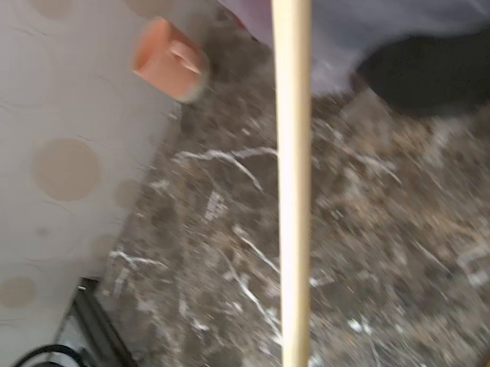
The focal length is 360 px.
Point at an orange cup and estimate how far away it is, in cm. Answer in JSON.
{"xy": [171, 64], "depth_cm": 53.3}
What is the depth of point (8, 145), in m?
0.56
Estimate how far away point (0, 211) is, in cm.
58.6
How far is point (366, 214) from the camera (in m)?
0.34
